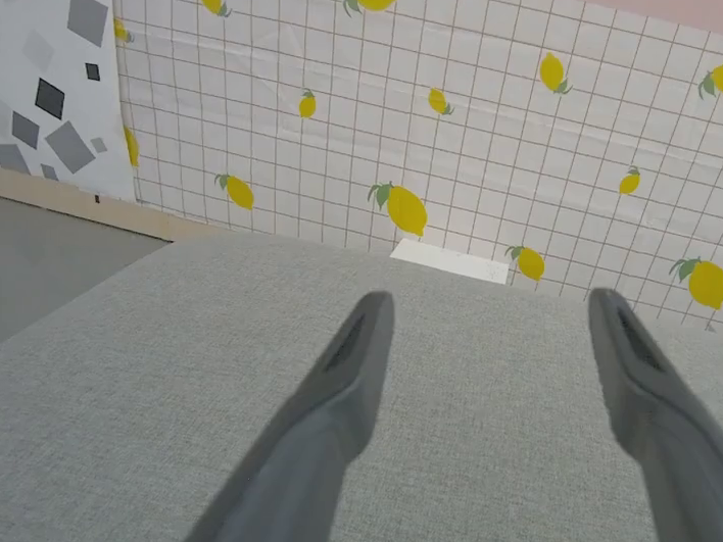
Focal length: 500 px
**Question:** Camera-to-lemon-print wall panel at x=484, y=125 range (inches)?
**Answer:** Roughly 33.8 in.

**Question:** Camera-to-pixel x=78, y=455 range (inches)?
**Answer:** Roughly 10.7 in.

**Question:** Camera-to-pixel x=703, y=342 range (inches)?
**Answer:** Roughly 15.4 in.

**Question:** Camera-to-pixel x=301, y=283 range (inches)?
**Answer:** Roughly 17.2 in.

**Question:** Camera-to-pixel x=537, y=72 range (inches)?
**Answer:** Roughly 31.2 in.

**Question:** Camera-to-pixel x=181, y=436 range (inches)?
**Answer:** Roughly 11.2 in.

**Question:** what depth is pixel x=207, y=93 at
I need it in inches.
**Answer:** It's about 39.8 in away.

